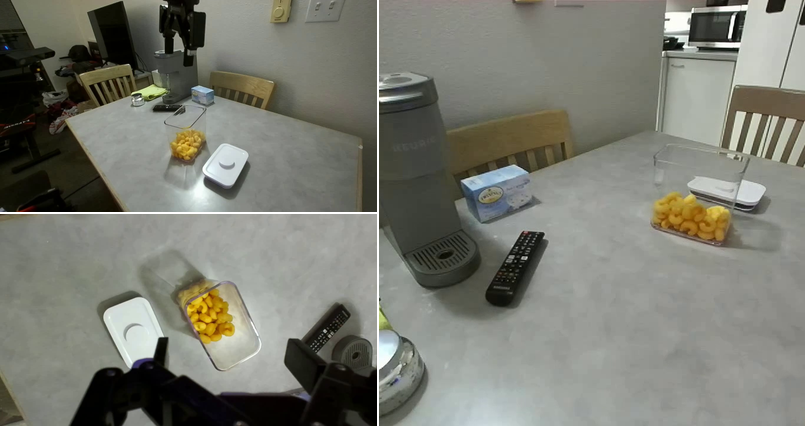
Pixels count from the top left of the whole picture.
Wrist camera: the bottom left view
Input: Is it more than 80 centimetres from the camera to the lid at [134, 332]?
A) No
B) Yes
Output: A
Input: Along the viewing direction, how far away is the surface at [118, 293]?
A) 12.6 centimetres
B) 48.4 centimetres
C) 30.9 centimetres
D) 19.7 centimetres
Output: B
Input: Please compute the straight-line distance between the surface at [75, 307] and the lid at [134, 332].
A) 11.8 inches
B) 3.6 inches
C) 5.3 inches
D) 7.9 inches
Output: C
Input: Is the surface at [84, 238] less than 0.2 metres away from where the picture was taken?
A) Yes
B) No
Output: B
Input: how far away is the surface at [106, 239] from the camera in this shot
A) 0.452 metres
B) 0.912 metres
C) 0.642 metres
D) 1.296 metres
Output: A
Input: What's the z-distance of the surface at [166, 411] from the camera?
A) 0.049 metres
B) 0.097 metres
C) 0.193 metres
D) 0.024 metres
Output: B
